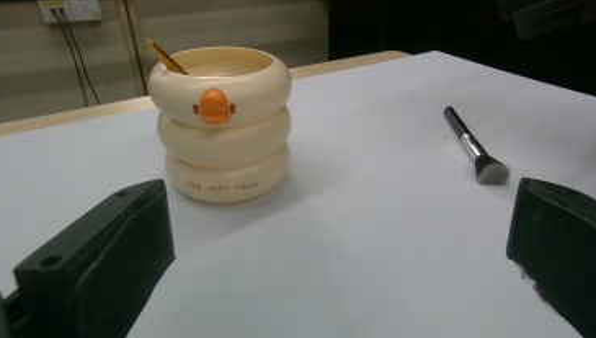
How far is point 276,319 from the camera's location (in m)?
0.194

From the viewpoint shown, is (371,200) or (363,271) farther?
(371,200)

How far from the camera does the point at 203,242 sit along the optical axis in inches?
9.49

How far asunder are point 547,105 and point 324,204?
37.2 cm

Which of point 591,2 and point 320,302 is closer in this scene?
point 320,302

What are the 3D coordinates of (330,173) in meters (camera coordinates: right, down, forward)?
(0.029, 0.004, 0.313)

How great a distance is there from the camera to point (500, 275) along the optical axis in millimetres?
221

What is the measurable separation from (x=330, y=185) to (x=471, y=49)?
1123 mm

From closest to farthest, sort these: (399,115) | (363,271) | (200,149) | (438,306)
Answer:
(438,306), (363,271), (200,149), (399,115)

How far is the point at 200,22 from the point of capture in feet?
4.866

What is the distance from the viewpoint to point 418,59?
0.620 m

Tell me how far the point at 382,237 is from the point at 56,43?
1378mm

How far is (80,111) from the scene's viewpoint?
46.8 centimetres

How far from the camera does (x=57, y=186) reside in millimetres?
289

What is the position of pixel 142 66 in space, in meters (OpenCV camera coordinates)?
(-0.620, -0.412, 1.414)

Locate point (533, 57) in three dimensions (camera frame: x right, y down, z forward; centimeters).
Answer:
(68.3, -32.3, 100.8)

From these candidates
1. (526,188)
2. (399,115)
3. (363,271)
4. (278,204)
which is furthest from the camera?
(399,115)

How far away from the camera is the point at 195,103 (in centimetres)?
22.2

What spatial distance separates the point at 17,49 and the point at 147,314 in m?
1.341

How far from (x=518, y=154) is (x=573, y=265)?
32.1 cm

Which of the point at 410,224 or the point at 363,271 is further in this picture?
the point at 410,224

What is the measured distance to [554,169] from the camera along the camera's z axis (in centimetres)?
32.8

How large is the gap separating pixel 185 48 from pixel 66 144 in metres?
1.269
